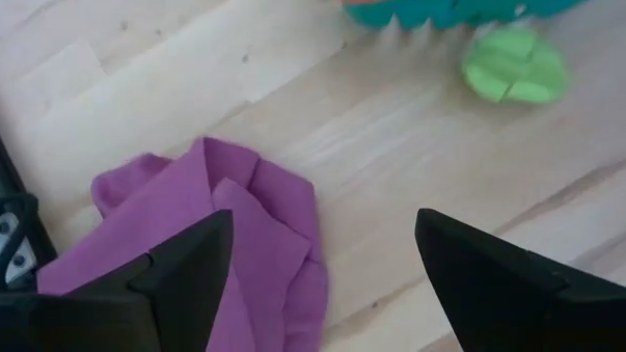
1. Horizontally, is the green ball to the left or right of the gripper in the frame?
right
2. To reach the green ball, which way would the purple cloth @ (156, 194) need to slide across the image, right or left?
right
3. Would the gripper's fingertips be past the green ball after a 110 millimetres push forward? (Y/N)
N
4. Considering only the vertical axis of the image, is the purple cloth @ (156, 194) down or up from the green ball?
down
